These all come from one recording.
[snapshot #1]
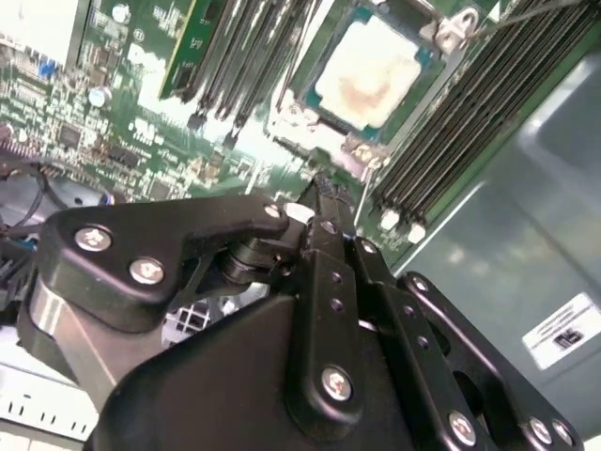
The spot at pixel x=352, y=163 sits 21.7 cm from the camera.
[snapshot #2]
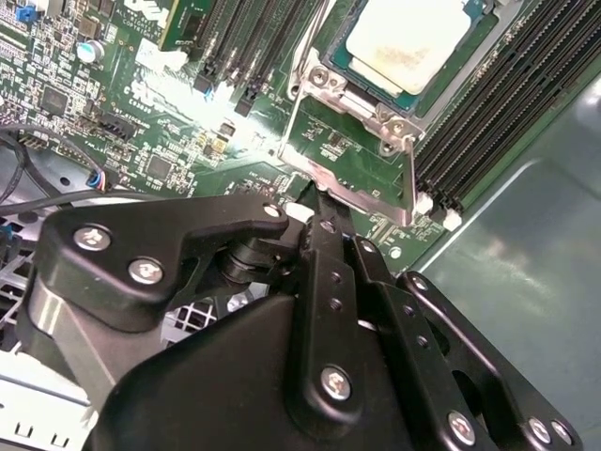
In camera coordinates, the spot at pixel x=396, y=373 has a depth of 7.9 cm.
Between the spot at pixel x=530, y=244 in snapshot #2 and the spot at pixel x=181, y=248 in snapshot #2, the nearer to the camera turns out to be the spot at pixel x=181, y=248 in snapshot #2.
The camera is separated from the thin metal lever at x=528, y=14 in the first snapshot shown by 17.0 cm.
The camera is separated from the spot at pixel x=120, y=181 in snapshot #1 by 23.2 cm.
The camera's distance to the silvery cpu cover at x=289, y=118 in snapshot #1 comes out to 20.1 cm.
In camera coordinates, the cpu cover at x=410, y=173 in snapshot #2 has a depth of 19.3 cm.
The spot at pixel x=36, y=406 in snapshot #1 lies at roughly 22.4 cm from the camera.
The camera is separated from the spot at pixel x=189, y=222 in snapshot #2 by 8.9 cm.
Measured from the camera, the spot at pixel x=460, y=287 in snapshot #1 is 19.9 cm away.
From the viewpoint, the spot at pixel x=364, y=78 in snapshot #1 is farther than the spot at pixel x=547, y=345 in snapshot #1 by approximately 4.6 cm.
